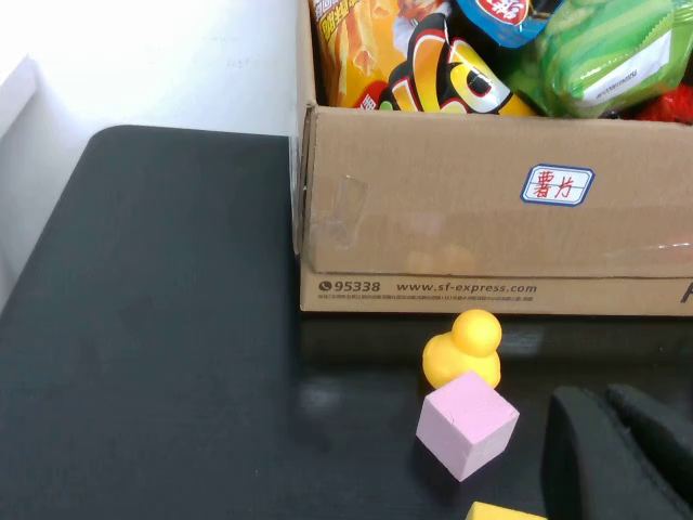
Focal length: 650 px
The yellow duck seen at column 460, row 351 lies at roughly 39.2 cm from the camera.
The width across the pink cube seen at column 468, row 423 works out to 4.8 cm.
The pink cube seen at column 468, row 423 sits 34.3 cm from the camera.
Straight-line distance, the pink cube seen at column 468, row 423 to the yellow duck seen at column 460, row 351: 5.9 cm.
